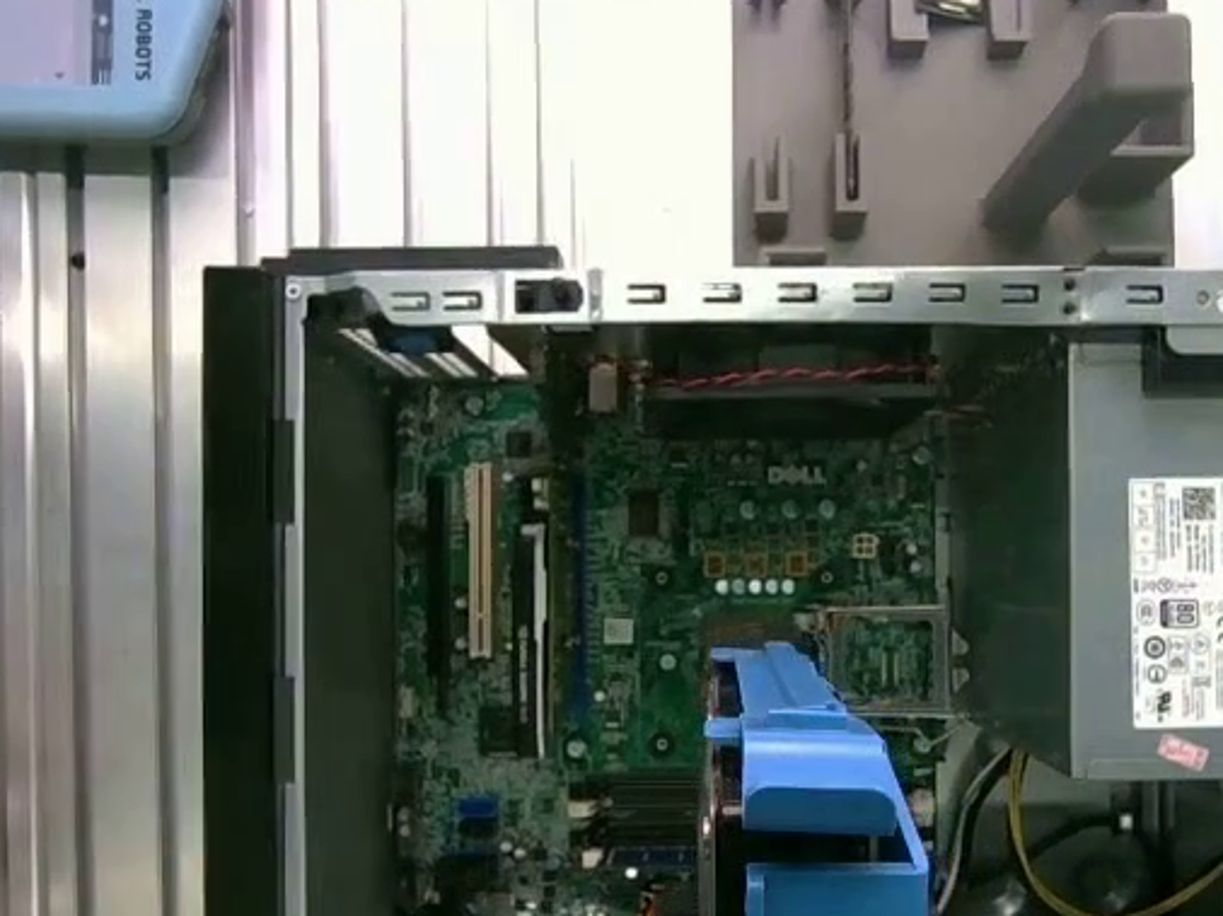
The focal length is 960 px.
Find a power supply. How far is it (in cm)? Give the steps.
Pixel: (1175, 569)
Edge pixels: (1145, 346), (1145, 777)
Span in the image = 777 - 346 = 431 px
Actual span: about 13.3 cm
Distance = focal length * actual span / span in the image = 960 * 13.3 / 431 = 29.6 cm
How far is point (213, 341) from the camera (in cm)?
27.5
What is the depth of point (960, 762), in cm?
44.3
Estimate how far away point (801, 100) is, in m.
0.449
